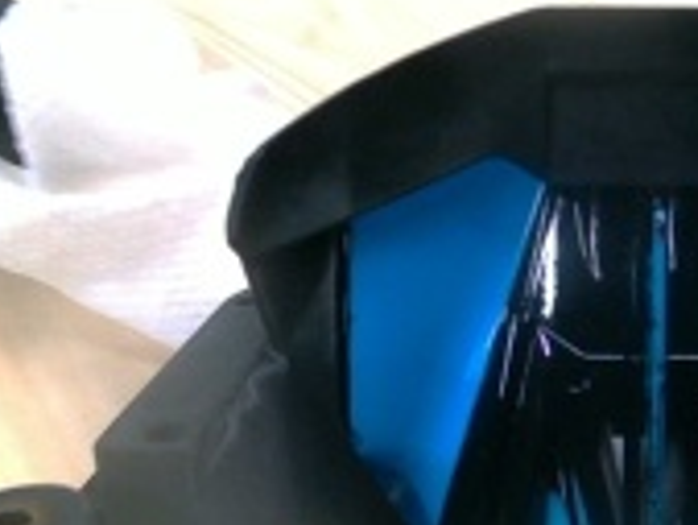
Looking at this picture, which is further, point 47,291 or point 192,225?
point 47,291

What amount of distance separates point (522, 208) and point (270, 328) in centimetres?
2.4

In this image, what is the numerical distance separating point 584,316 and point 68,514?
0.135 feet

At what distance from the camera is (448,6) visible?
1.092 feet

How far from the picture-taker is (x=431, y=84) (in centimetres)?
6.8

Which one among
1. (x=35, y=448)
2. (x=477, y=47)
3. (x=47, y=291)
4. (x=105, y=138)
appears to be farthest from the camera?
(x=47, y=291)

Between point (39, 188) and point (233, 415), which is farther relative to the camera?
point (39, 188)

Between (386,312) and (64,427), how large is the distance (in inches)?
7.53

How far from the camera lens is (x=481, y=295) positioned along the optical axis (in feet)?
0.242

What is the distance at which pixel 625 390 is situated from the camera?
0.073 m

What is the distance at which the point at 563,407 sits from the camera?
0.244 feet

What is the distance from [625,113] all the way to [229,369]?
0.130 feet

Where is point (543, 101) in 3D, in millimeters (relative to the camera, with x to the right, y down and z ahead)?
(15, -12, 66)

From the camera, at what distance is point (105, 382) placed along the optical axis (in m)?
0.254

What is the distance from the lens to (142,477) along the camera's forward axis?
0.069m

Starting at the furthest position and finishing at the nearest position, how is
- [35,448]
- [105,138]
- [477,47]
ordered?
[35,448] > [105,138] > [477,47]

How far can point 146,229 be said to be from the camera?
8.90 inches

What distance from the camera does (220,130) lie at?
22.4 cm

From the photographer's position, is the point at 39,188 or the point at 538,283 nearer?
the point at 538,283

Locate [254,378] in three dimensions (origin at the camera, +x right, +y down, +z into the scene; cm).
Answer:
(-0.7, 1.0, 7.8)

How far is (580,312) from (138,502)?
0.120 ft

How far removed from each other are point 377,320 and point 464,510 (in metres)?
0.018

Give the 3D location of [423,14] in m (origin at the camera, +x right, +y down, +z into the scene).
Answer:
(0.028, -0.091, 0.333)
